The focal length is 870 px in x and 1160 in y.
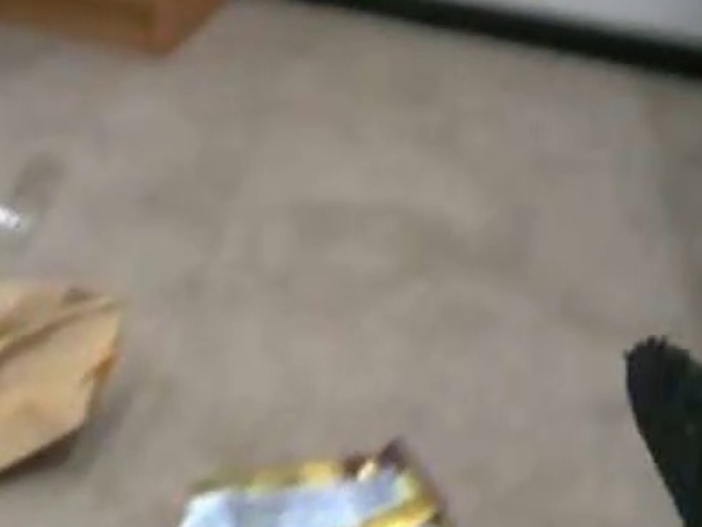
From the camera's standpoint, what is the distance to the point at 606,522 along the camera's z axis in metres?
0.607

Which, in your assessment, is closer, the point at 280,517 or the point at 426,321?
the point at 280,517

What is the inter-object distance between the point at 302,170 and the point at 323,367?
1.079 ft

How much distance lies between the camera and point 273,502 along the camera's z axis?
0.523m

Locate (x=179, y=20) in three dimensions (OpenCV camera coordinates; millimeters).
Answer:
(-258, -270, 1289)

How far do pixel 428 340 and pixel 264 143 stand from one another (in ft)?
1.209

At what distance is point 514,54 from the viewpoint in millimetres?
1471

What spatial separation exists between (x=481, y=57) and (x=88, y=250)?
2.687ft

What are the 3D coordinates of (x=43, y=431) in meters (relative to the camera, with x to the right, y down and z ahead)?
(-0.197, 0.081, 0.531)

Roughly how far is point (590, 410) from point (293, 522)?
0.957 feet

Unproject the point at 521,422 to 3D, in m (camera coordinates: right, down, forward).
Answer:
(0.126, 0.092, 0.682)

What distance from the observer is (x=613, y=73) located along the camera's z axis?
4.767 ft

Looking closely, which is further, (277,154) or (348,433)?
(277,154)

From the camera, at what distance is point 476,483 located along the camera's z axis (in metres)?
0.615

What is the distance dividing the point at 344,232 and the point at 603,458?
1.060 feet

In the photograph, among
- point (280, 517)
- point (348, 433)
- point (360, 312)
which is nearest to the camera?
point (280, 517)

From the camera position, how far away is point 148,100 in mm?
1089

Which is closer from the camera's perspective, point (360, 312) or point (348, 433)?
point (348, 433)

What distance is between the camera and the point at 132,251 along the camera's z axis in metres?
0.789

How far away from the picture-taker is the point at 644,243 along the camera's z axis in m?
0.975

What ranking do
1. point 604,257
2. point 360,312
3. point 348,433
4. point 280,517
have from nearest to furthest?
point 280,517, point 348,433, point 360,312, point 604,257

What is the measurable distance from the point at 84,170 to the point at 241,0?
663 mm

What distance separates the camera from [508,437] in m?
0.667
